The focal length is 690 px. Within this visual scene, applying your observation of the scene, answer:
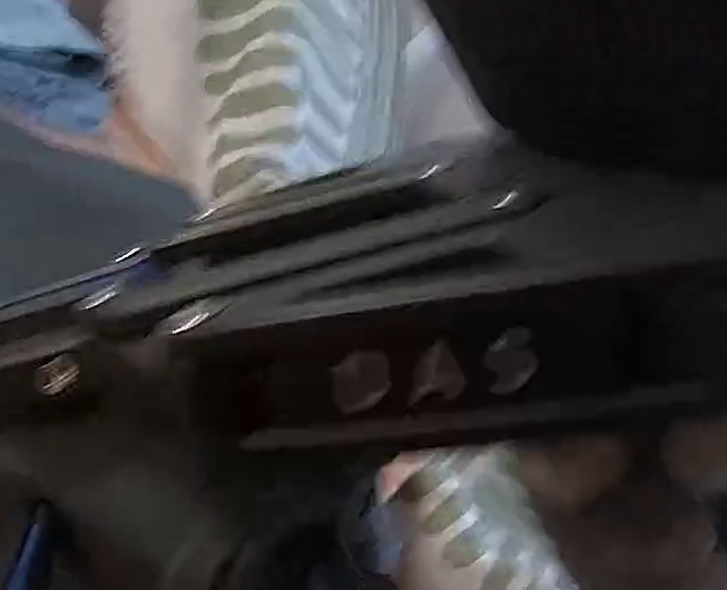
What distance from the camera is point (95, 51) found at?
39.4cm

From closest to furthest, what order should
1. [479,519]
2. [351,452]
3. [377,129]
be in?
[351,452], [479,519], [377,129]

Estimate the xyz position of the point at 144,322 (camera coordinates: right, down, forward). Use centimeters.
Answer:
(-2.8, 0.3, 8.5)

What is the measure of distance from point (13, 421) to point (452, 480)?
472mm

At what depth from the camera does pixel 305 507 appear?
101mm

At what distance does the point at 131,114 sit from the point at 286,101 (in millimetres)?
153

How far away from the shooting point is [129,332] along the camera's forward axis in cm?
8.6

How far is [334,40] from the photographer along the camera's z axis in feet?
2.56

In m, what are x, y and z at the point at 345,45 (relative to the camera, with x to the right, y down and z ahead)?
(-0.010, -0.311, 0.819)

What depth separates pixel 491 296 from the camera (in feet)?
0.23

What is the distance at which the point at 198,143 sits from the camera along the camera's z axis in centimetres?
64.0

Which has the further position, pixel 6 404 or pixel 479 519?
pixel 479 519

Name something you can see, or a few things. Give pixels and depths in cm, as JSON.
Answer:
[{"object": "striped pillow", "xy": [276, 42], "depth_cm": 64.9}]

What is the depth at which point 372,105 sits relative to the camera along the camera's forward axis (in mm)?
962

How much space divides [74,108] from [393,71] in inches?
28.46

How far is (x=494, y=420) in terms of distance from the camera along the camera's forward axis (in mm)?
73
